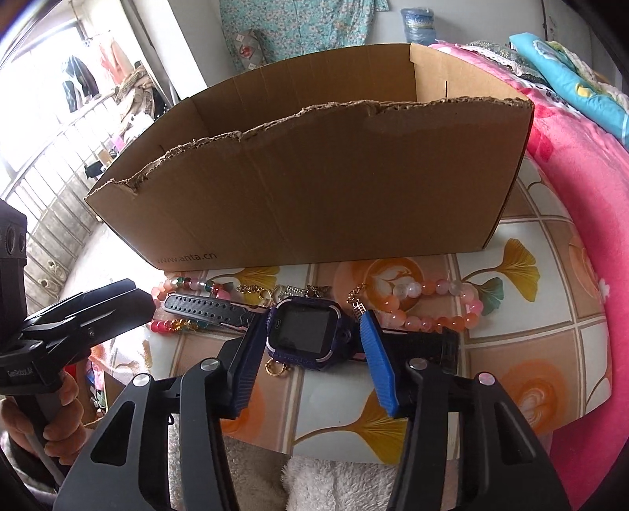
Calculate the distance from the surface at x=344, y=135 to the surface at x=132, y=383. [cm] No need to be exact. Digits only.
13
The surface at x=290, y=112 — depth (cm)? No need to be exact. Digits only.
28
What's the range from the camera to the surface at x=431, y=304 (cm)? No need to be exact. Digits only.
14
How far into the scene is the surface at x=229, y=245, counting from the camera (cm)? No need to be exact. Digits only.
17
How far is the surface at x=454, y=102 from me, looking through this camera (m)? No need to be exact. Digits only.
0.07
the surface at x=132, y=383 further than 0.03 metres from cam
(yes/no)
Yes.
